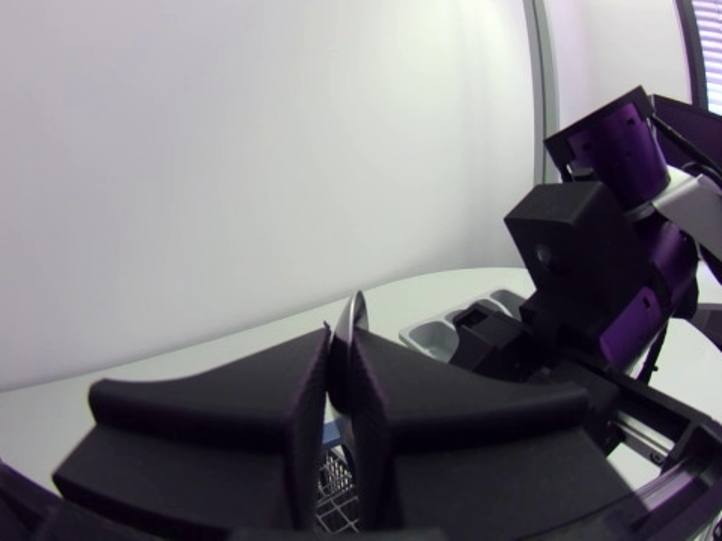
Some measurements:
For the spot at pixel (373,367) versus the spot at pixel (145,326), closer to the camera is the spot at pixel (373,367).
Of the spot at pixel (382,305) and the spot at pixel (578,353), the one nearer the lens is the spot at pixel (578,353).
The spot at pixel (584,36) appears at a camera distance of 123.7 centimetres.
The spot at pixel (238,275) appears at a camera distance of 67.6 centimetres.
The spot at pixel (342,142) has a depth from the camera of 70.9 centimetres.
